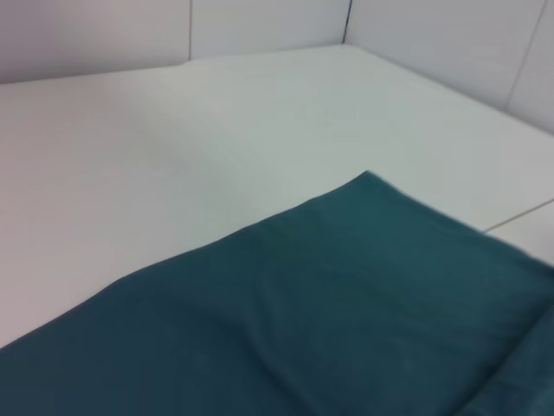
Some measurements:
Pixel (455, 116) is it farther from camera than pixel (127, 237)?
yes

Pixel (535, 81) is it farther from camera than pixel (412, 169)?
yes

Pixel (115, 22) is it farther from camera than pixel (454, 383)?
yes

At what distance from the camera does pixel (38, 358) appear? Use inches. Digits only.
14.8

